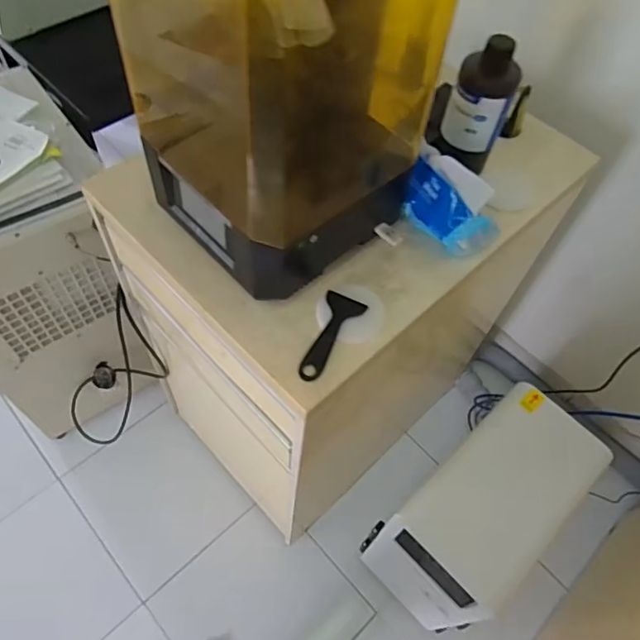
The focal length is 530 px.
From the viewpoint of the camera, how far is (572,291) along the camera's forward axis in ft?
4.308

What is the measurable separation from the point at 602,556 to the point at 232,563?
35.38 inches

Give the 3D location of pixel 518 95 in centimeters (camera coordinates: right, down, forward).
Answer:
(33.1, -37.4, 88.9)

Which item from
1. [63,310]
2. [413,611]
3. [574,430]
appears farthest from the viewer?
[413,611]

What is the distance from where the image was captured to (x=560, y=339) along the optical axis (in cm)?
142.3

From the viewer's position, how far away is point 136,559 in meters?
1.332

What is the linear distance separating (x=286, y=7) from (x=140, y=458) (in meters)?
1.276

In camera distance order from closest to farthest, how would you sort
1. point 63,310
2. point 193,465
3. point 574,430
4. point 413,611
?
point 574,430, point 63,310, point 413,611, point 193,465

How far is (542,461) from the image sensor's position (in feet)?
3.238

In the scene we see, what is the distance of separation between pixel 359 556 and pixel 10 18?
1.454 m

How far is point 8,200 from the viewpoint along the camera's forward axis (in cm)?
92.8

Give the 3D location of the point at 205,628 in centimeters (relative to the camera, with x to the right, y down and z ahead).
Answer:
(-26.6, 71.7, 124.0)

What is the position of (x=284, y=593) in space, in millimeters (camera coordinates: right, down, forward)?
(-87, 679, 1327)

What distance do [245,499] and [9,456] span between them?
66.0 centimetres

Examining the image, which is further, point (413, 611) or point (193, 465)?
point (193, 465)

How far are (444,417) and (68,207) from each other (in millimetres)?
1131

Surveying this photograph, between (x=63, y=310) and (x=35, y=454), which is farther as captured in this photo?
(x=35, y=454)

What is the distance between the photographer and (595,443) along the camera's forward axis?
984 millimetres

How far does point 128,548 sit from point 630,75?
151.1cm

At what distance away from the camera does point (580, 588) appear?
1.256 m

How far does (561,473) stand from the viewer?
97.5cm

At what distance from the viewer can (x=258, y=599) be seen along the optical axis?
1297 mm
